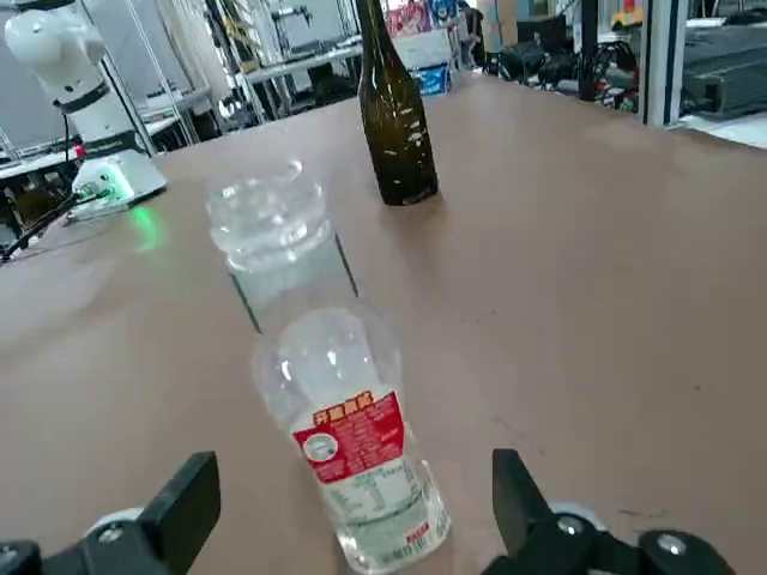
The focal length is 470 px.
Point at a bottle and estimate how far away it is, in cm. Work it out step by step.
Position in the image: (390, 96)
Opposite edges: (361, 107), (419, 95)
Size in pixels = sqrt((419 - 361)**2 + (107 - 95)**2) = 59 px
Actual size ~ 7.9 cm
Depth = focal length * actual size / size in pixels = 470 * 7.9 / 59 = 62.9 cm
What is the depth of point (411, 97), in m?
0.603
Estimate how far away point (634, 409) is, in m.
0.278
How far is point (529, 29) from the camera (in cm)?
146.3
